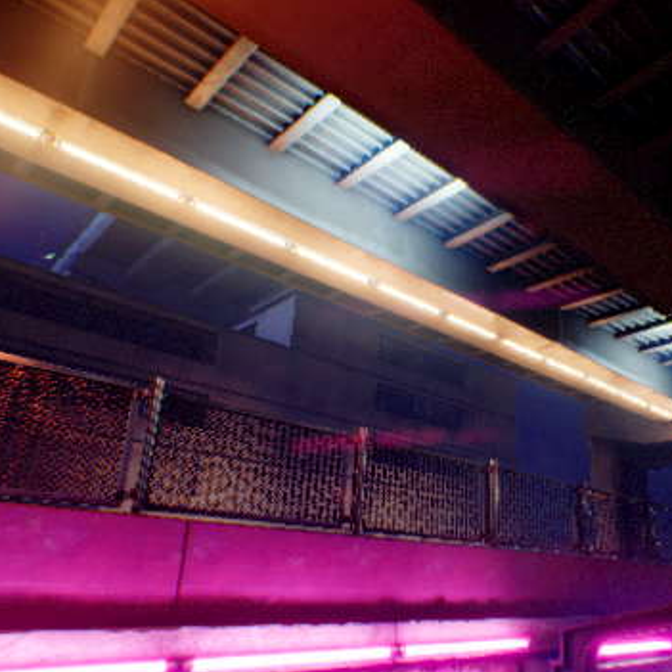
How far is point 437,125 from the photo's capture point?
10294 millimetres

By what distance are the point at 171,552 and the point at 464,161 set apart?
8.43m

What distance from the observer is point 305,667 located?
18.1 ft

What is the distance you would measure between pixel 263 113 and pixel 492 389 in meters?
31.9

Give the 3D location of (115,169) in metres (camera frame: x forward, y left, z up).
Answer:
(12.36, 3.96, 3.03)

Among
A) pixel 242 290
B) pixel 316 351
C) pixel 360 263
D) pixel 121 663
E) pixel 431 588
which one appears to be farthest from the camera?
pixel 242 290

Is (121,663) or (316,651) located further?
(316,651)

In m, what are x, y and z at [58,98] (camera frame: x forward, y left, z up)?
(11.01, 4.36, 3.78)

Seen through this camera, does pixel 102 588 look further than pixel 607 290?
No

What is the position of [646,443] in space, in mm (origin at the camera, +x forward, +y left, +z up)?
(26196, -14334, -4943)

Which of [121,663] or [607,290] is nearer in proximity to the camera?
[121,663]

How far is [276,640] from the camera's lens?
5431mm

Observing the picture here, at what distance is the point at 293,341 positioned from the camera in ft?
106

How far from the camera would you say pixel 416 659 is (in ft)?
20.5

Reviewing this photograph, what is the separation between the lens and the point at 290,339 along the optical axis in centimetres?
3244

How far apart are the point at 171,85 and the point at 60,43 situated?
1.84 m

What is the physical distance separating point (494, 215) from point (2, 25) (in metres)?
10.1

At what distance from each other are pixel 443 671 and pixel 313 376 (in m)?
26.0

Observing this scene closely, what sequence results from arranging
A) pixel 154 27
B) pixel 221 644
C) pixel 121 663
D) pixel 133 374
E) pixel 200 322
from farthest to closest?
pixel 200 322 > pixel 133 374 > pixel 154 27 > pixel 221 644 > pixel 121 663

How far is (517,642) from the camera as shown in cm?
704

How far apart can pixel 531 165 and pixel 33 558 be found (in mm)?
9635

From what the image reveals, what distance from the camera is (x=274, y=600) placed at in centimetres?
576

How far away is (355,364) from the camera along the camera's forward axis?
34407 millimetres
